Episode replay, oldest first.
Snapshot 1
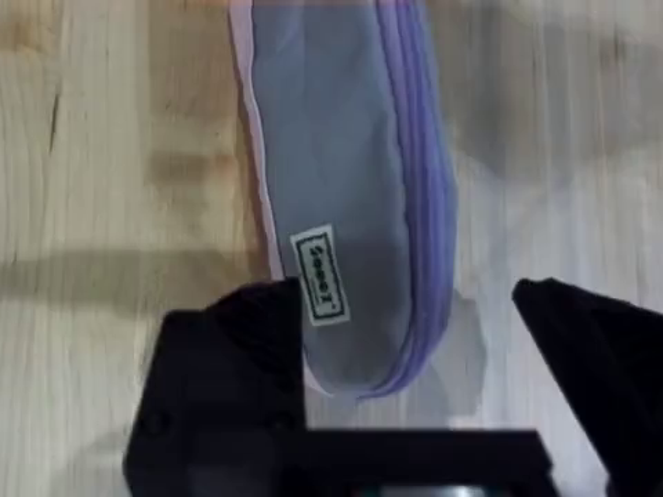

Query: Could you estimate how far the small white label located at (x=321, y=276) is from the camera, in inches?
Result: Approximately 8.2 in
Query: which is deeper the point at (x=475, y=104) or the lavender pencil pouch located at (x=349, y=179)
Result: The point at (x=475, y=104)
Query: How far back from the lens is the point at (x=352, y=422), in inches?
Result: Approximately 10.3 in
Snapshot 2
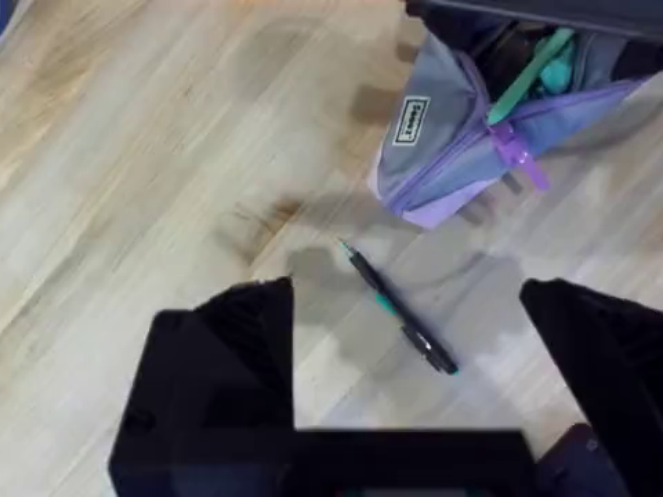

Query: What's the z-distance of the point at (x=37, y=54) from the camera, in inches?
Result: Approximately 17.9 in
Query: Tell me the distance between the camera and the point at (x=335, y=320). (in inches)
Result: Approximately 17.2 in
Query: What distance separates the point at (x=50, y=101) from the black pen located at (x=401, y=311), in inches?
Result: Approximately 14.7 in
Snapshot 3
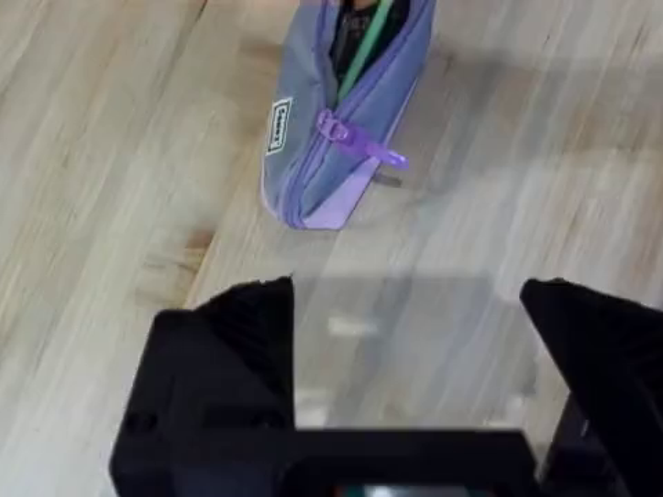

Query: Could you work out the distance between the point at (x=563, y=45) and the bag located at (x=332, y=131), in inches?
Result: Approximately 8.7 in
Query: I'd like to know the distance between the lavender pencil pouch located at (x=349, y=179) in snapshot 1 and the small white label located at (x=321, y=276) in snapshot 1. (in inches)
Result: Approximately 1.6 in
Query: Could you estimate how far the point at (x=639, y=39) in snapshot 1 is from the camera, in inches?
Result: Approximately 13.8 in
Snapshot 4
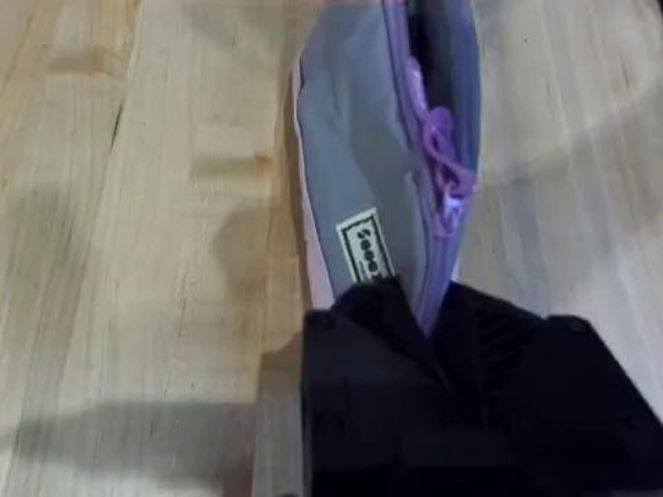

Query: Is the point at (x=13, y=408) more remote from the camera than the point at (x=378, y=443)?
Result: Yep
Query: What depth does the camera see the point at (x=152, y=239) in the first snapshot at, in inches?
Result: Approximately 9.7 in
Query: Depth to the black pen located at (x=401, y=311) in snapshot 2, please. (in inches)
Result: Approximately 16.8 in
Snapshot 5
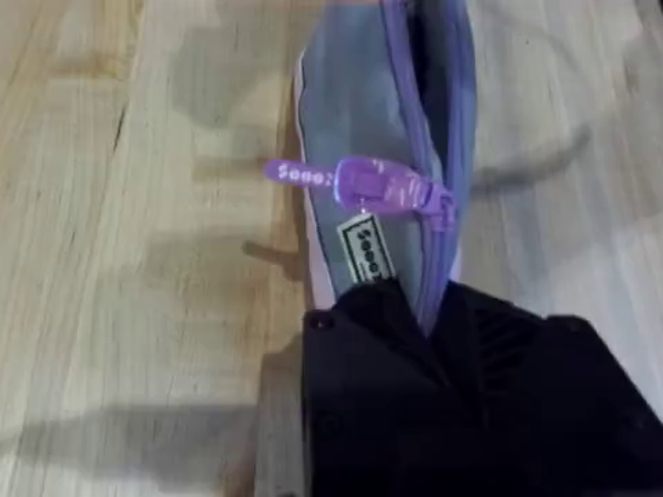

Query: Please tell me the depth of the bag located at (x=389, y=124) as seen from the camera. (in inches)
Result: Approximately 7.5 in
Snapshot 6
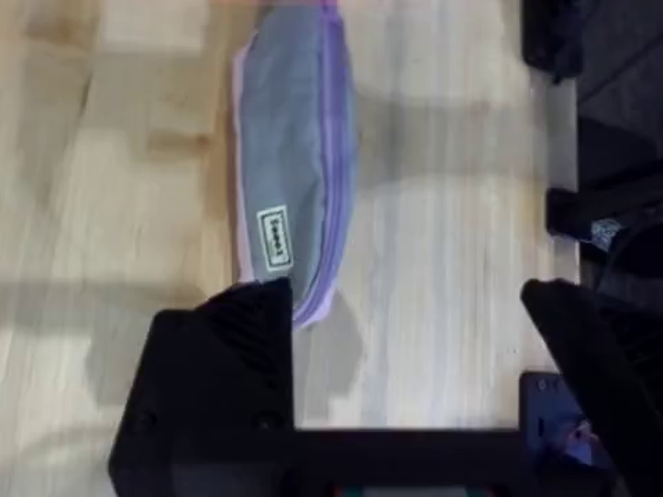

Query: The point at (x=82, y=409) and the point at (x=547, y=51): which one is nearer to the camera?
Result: The point at (x=82, y=409)
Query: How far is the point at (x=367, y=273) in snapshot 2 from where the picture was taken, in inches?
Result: Approximately 16.8 in
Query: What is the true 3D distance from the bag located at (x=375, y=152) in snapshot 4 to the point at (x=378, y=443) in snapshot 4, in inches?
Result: Approximately 4.5 in
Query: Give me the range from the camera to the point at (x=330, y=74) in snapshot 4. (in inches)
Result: Approximately 8.4 in
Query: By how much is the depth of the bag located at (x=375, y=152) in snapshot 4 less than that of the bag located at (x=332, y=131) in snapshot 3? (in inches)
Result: 4.4 in
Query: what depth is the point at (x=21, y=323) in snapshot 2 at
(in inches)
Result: Approximately 18.0 in
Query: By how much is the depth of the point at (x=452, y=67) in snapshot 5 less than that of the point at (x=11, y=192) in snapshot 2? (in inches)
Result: 10.7 in
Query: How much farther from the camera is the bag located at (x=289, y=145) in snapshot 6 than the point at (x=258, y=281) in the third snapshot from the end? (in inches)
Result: 1.9 in
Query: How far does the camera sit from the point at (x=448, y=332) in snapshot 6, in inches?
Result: Approximately 16.8 in
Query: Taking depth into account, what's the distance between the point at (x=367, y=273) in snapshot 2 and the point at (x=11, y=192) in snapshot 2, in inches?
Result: Approximately 13.5 in
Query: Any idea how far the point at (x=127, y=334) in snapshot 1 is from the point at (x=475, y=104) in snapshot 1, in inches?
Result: Approximately 9.3 in
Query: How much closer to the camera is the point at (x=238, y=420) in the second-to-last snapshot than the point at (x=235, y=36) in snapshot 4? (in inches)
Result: 3.4 in
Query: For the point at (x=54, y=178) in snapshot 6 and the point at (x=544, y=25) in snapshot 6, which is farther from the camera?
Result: The point at (x=544, y=25) in snapshot 6
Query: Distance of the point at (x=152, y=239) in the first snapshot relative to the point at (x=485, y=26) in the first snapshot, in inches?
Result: Approximately 9.4 in
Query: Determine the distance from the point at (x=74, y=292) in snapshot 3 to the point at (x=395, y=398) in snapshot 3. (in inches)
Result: Approximately 10.5 in
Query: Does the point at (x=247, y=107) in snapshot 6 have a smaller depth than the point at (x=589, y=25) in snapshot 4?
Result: Yep
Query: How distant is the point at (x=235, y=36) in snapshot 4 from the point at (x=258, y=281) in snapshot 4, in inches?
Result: Approximately 6.5 in
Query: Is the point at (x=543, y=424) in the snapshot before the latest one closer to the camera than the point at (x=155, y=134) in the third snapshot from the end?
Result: Yep
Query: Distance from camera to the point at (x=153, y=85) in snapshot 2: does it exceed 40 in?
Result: Nope
